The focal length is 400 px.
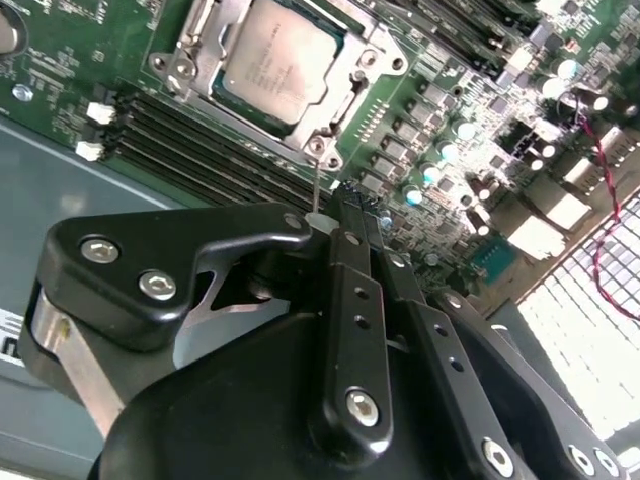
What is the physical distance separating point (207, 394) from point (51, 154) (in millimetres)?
191

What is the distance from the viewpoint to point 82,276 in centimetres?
6.7

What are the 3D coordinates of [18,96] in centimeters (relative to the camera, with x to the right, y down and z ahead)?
(-14.4, -6.9, 18.9)

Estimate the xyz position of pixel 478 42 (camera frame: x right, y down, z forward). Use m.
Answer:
(0.070, -0.087, 0.175)

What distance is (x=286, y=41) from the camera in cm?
17.2

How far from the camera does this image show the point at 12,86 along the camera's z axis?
18.9 cm

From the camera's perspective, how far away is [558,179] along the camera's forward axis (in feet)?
0.66

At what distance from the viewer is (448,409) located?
0.07 meters

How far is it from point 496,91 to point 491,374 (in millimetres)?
146

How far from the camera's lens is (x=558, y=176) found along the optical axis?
0.661ft

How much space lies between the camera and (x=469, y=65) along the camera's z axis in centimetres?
18.0

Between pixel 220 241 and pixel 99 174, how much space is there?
149 mm

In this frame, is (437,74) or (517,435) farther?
(437,74)

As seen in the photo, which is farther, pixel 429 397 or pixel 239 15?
pixel 239 15

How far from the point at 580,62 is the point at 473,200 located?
79mm

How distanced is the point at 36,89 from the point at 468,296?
243 mm

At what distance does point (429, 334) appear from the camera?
8.8 cm

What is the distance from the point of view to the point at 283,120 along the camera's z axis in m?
0.19

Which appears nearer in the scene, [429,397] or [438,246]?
[429,397]

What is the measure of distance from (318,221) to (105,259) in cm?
7.1

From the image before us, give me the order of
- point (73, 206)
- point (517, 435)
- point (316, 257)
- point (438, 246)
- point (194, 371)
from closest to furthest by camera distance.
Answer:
point (194, 371) < point (517, 435) < point (316, 257) < point (73, 206) < point (438, 246)

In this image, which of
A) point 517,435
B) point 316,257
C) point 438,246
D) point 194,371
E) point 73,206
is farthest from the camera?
point 438,246

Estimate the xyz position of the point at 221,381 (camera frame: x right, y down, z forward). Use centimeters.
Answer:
(-1.6, 2.3, 6.4)
